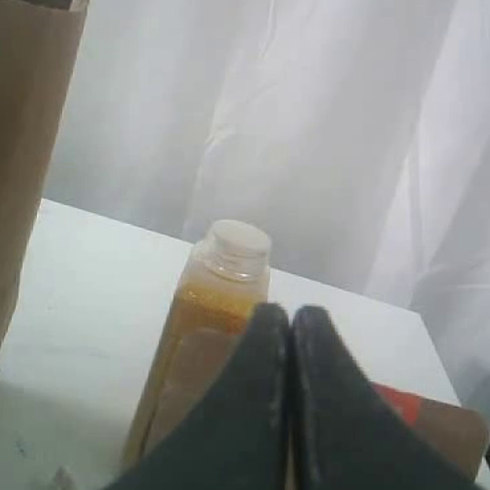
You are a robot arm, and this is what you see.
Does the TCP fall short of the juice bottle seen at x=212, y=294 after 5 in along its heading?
Yes
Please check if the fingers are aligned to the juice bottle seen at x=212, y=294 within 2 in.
No
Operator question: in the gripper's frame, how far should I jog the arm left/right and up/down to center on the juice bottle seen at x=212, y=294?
1.5 in left / 4.6 in down
